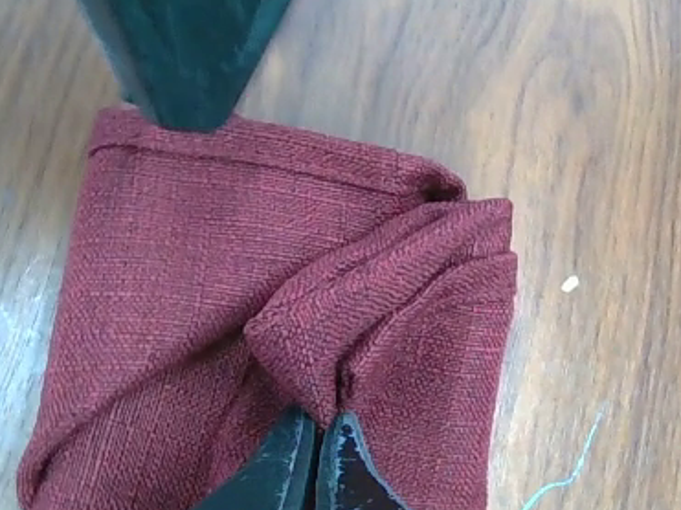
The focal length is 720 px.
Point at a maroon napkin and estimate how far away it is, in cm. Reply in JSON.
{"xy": [261, 266], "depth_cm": 14.9}
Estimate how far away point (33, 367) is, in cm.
14.8
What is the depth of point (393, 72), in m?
0.184
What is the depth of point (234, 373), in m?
0.147
